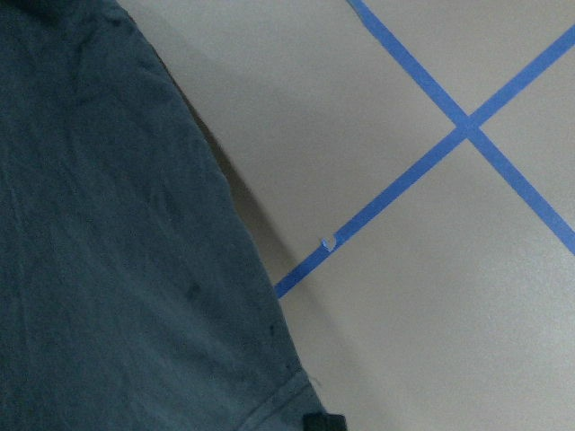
> Checking: how far is the spot at x=431, y=365 from my camera right now? I need it in centimeters. Format: JSON
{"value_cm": 30.0}
> depth from camera for the spot at x=517, y=332
I need it in centimeters. Format: JSON
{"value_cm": 28.8}
> need distance the spot at x=517, y=332 to the spot at x=4, y=197
I need it in centimeters. Format: JSON
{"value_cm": 37.7}
> I want to know how far the spot at x=251, y=87 is from the camera. I need it in centimeters. Format: JSON
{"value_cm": 31.0}
> Checking: how far is the spot at x=492, y=39 from my camera right now? I need it in centimeters. Format: JSON
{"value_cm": 27.9}
> Judge whether the spot at x=306, y=310 lies more than 70 centimetres away from the camera. Format: JSON
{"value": false}
